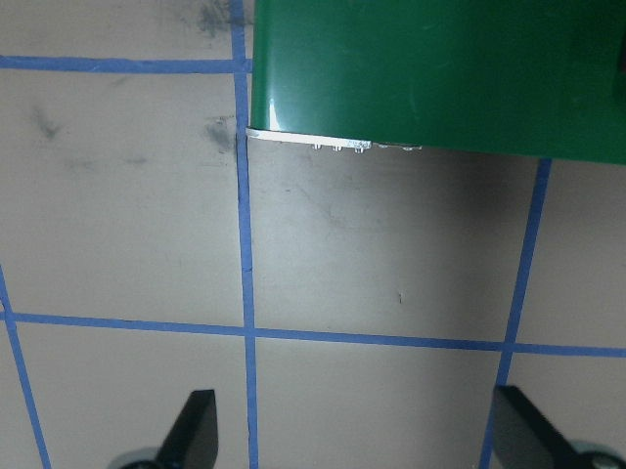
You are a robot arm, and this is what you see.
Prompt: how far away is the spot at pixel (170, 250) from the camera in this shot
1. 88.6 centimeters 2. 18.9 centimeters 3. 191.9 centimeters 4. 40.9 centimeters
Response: 4

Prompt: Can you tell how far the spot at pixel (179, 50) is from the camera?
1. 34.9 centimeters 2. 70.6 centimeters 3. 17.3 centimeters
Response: 1

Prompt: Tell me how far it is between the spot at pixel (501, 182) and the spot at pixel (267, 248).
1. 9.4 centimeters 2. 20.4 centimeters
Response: 2

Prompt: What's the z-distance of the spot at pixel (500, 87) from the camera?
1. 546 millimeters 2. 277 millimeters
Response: 2

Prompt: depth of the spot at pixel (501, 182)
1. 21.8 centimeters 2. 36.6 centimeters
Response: 2

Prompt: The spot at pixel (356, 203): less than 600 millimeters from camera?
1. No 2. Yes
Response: 2

